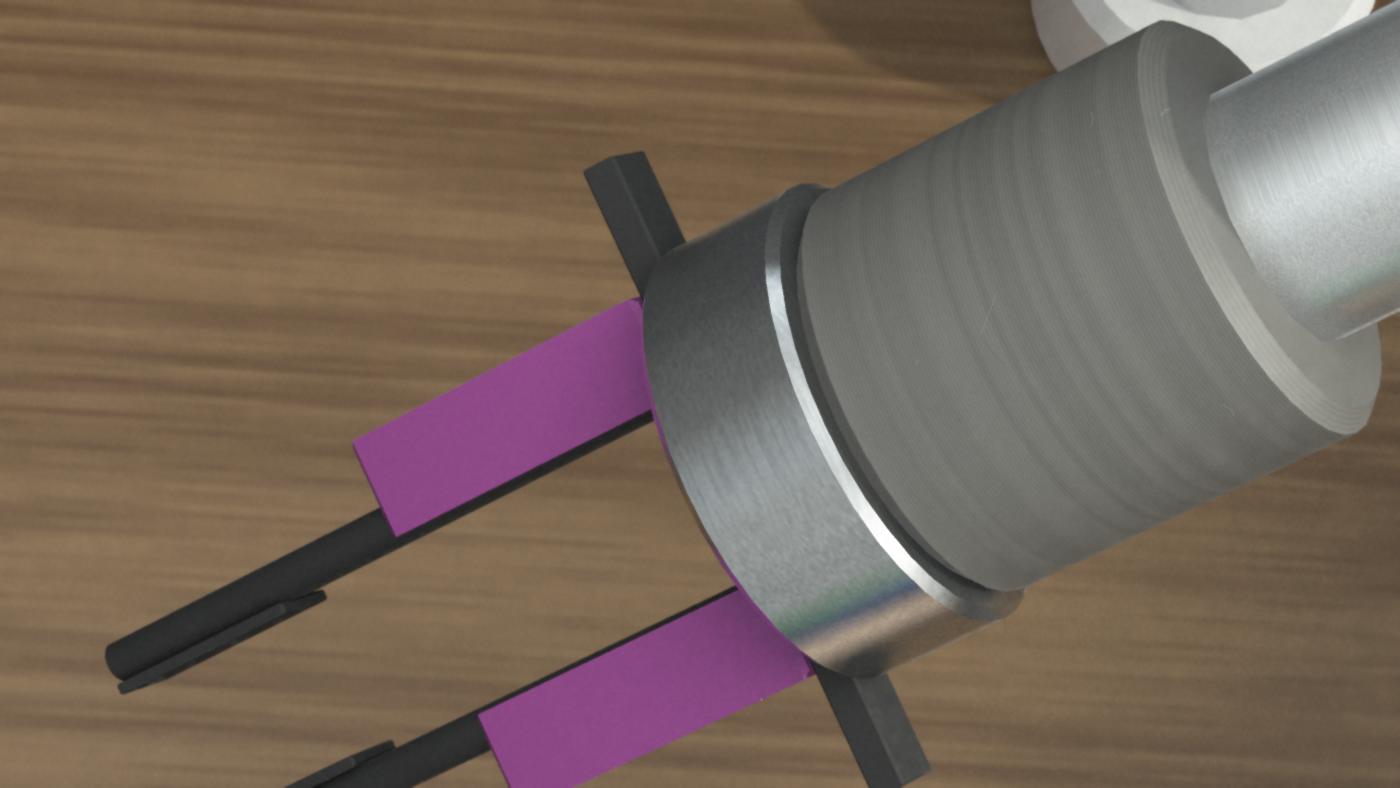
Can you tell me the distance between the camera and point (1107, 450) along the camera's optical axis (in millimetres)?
687

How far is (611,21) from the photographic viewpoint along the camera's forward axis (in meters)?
0.999

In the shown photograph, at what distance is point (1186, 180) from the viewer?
67.4cm

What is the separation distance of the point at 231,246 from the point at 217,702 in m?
0.098

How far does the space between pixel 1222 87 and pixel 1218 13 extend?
0.271 metres

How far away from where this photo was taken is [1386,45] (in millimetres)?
677

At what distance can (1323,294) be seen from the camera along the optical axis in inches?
26.92

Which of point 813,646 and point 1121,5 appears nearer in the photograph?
point 813,646

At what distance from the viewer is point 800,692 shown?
946 millimetres

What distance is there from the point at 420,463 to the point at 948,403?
0.337 ft

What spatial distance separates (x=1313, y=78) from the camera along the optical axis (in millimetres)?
682

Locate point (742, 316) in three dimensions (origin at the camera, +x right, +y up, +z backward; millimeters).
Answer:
(6, 11, -703)

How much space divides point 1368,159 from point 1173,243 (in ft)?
0.099

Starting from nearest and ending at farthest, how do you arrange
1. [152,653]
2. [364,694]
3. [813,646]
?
[813,646] → [152,653] → [364,694]

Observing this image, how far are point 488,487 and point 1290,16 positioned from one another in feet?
0.950

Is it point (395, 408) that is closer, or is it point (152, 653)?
point (152, 653)

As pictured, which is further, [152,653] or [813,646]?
[152,653]

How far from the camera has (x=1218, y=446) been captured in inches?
27.07

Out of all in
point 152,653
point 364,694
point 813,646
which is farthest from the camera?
point 364,694

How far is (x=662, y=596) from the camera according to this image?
0.951 meters

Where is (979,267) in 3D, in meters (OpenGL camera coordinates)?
(0.040, 0.018, -0.686)

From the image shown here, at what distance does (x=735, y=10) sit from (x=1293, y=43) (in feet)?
0.386

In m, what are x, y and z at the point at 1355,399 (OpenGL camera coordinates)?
(0.096, -0.001, -0.696)
